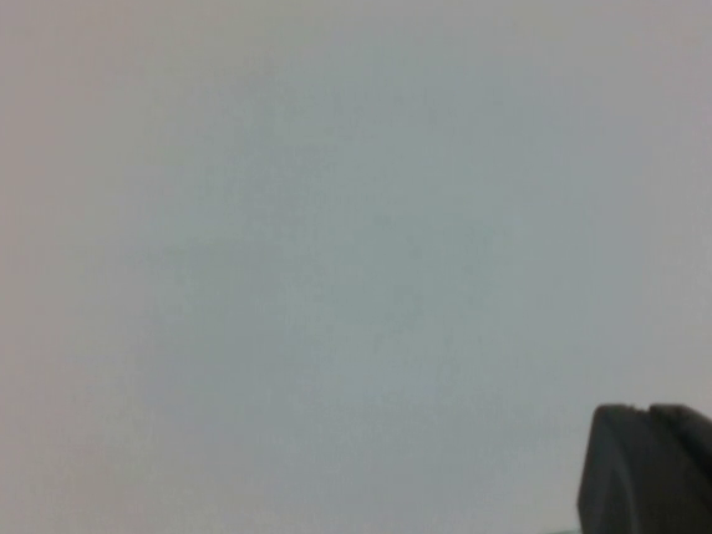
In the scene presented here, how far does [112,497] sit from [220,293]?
0.571ft

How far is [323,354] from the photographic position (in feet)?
1.934

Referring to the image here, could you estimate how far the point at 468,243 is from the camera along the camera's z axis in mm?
605

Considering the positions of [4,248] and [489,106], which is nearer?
[4,248]

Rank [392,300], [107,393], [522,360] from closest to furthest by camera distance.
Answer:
1. [107,393]
2. [392,300]
3. [522,360]

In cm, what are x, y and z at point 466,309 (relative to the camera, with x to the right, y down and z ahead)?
(9.2, 3.5, 62.6)

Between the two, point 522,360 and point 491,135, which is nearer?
point 491,135

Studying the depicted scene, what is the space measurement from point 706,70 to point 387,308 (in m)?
0.331

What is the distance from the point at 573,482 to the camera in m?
0.732

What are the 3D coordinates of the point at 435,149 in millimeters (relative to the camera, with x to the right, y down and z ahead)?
(59, -88, 567)

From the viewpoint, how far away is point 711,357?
752 millimetres

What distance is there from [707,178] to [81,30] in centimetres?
52.6

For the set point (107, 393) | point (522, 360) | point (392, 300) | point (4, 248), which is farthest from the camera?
point (522, 360)

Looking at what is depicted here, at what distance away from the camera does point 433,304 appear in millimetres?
613

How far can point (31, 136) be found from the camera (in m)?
0.462

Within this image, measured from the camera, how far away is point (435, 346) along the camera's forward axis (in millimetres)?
626

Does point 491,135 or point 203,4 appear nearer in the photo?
point 203,4

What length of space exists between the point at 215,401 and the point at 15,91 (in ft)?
0.833

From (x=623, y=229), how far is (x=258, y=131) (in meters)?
0.337

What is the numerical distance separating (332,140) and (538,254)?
0.212 metres

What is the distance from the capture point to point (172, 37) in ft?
1.560

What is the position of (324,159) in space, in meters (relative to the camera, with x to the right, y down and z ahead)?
(-0.023, -0.076, 0.537)

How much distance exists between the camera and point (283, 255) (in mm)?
550
